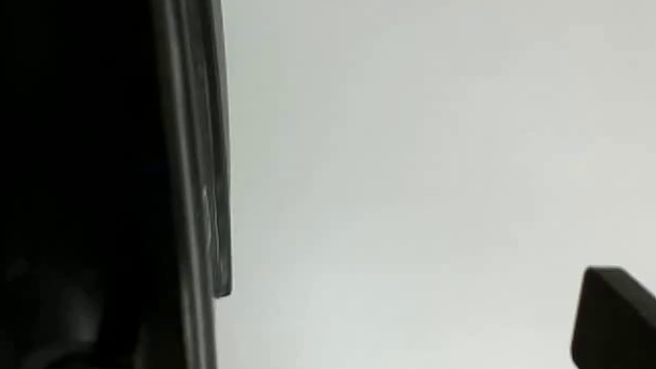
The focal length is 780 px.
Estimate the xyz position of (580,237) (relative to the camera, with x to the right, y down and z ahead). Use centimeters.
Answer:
(21.7, 4.7, 72.2)

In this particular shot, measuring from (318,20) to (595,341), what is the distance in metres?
0.523

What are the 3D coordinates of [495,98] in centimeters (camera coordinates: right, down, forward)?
(13.7, -7.1, 68.6)

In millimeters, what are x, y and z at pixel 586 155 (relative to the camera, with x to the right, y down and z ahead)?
(216, -24, 705)

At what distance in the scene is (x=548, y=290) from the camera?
73.1 centimetres

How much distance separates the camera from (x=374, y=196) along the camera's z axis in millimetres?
693

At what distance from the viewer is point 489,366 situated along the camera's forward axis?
0.744m

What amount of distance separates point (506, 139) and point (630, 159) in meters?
0.107

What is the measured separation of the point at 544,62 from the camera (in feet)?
2.240

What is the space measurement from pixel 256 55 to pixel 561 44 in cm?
25.0

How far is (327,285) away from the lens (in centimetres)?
70.8

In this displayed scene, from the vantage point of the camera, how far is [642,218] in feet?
2.375

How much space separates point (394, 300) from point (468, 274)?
68mm

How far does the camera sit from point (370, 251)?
0.704 meters

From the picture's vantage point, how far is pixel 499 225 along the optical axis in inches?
28.01

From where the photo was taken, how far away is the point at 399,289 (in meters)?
0.716

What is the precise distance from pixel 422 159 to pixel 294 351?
208 mm

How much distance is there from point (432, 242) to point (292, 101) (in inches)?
6.95
